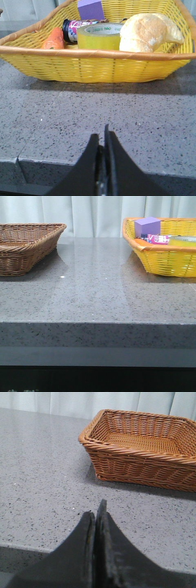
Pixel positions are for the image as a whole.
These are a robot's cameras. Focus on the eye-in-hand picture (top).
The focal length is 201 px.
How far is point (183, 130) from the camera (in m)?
0.212
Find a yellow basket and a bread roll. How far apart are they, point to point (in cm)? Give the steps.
Yellow basket: at (92, 68), depth ≈ 27.9 cm
Bread roll: at (150, 32), depth ≈ 27.9 cm
Gap in the image plane ≈ 9.3 cm
Depth gap = 27.9 − 27.9 = 0.0 cm
Distance = √(gap in the image plane² + depth gap²) = √(9.3² + 0.0²) = 9.3 cm
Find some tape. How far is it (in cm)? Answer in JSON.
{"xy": [98, 36], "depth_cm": 32.2}
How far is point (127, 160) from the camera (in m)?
0.083
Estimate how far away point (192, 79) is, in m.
0.305
